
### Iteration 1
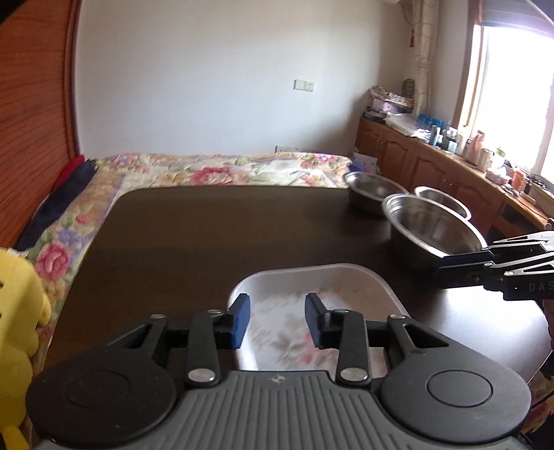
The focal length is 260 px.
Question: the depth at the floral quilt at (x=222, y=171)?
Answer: 117.3 cm

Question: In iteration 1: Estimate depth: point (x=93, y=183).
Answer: 84.7 cm

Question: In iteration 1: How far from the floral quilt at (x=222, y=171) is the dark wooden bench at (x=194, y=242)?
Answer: 93.0 cm


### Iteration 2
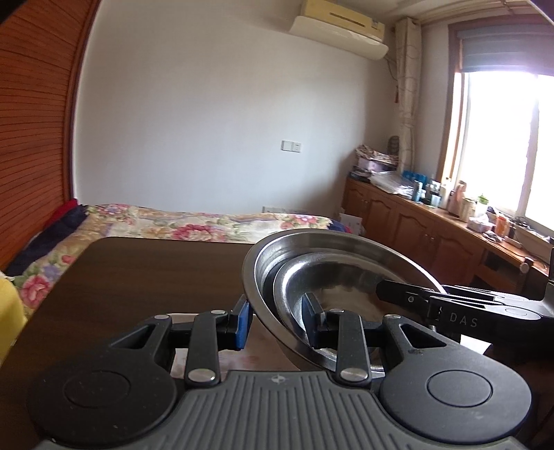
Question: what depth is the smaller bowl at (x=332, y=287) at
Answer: 21.1 cm

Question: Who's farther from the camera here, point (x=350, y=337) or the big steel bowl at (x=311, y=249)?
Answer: The big steel bowl at (x=311, y=249)

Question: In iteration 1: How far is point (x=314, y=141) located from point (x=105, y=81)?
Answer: 192.9 cm

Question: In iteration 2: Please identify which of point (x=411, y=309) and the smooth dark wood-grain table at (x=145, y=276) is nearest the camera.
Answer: Point (x=411, y=309)

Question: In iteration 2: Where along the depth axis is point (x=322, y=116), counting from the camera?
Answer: 210.8 cm

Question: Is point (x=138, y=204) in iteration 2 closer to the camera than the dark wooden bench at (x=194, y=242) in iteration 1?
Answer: No

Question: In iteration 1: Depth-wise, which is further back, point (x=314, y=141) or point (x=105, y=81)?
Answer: Point (x=314, y=141)

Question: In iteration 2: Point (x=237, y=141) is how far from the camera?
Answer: 201.7 cm

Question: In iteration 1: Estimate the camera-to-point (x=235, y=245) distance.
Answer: 32.0 cm

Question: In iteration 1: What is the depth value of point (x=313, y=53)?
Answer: 172.0 cm

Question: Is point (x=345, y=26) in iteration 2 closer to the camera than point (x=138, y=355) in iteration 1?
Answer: No

